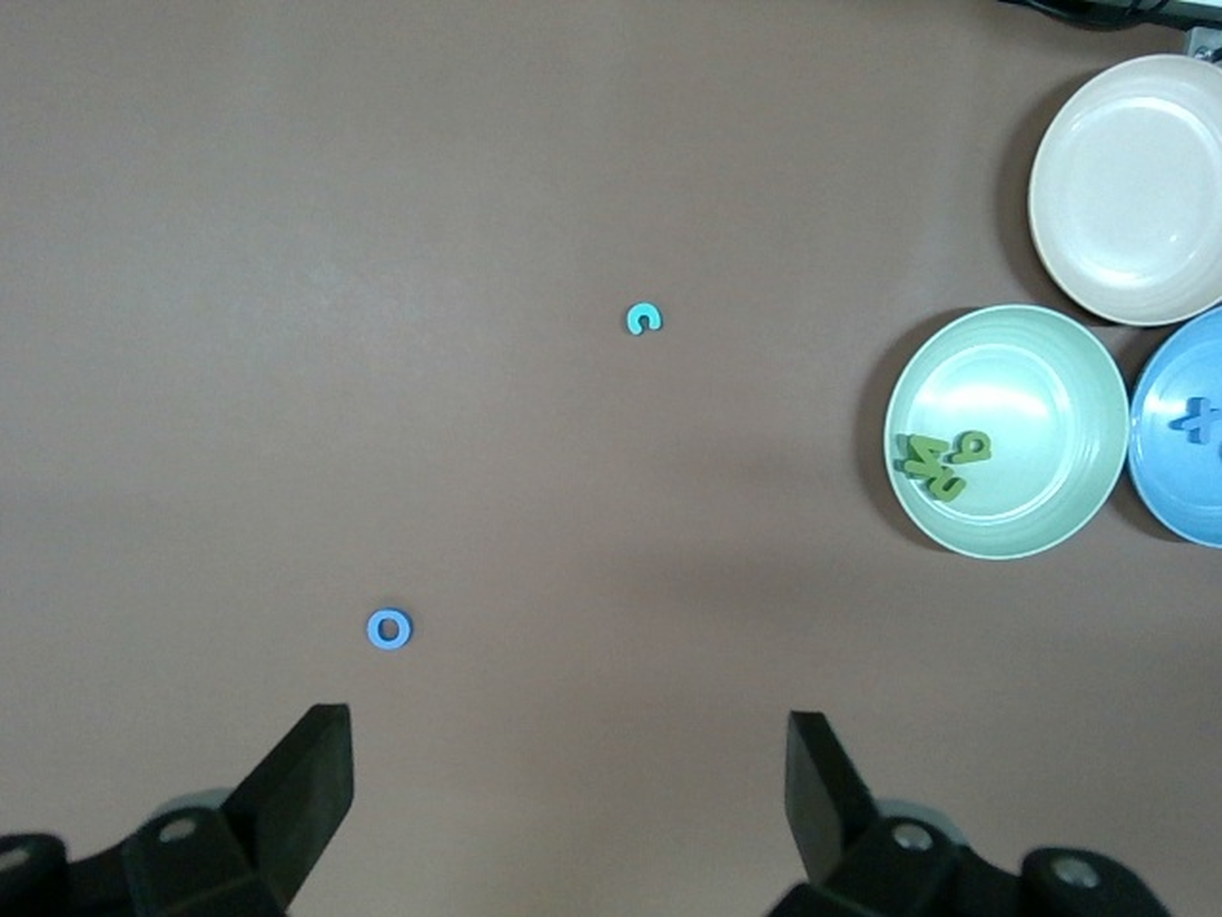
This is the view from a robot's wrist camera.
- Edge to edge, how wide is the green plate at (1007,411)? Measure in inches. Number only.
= 7.5
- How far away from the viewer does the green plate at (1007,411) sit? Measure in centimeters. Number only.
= 58.9
